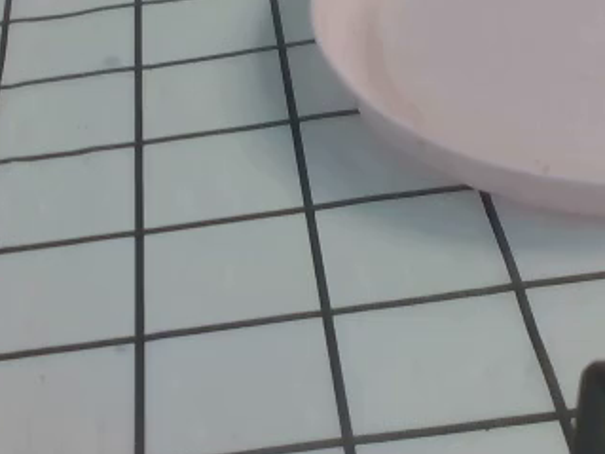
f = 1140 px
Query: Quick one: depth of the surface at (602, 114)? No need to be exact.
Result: 0.33 meters
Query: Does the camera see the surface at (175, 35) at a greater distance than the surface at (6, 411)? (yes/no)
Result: yes
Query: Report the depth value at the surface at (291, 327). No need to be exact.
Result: 0.29 meters
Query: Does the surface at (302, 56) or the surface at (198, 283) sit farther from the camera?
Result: the surface at (302, 56)
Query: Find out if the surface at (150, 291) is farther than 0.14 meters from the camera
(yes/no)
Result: yes
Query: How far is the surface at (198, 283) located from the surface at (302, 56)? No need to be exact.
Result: 0.10 meters
